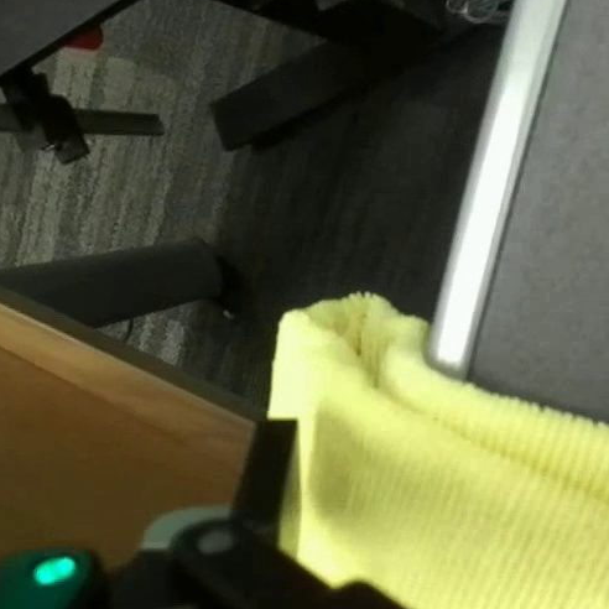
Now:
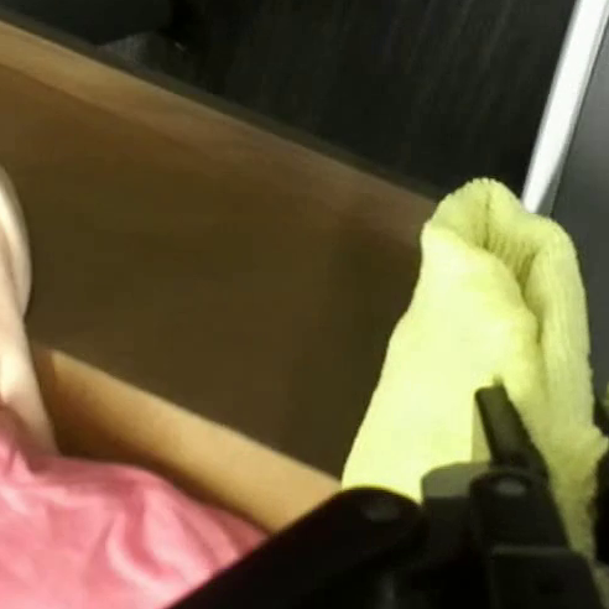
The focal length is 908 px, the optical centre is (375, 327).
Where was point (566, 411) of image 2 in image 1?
moved
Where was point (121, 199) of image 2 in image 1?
[77, 499]
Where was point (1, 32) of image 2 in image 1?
[1, 315]
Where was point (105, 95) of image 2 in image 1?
[95, 380]
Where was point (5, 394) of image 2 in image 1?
out of view
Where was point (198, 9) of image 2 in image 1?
[248, 280]
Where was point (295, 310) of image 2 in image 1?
out of view
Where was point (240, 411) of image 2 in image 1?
out of view
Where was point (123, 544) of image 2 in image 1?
out of view
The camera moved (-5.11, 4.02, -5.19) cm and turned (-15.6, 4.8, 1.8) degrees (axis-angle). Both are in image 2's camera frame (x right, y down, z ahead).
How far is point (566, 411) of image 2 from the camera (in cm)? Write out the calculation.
Same point in image 1: it moved, so can't triangulate
Estimated depth: about 15.4 cm
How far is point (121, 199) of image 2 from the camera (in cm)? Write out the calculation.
Same point in image 1: (77, 499)
Lens distortion: small
With the camera's turn undone = (77, 499) rotated by (15.6, -4.8, -1.8) degrees = (-3, 262)
Disparity in x = -3 - 121 = -124 px
Pixels from centre = -3 - 375 = -378 px
Depth = (focal length * move right - pixels from centre * move ahead) / disparity = (908 * (-5.11) - (-378) * (-5.19)) / (-124) = (-4639.88 - 1961.82) / (-124) = -6601.7 / (-124) = 53.2 cm
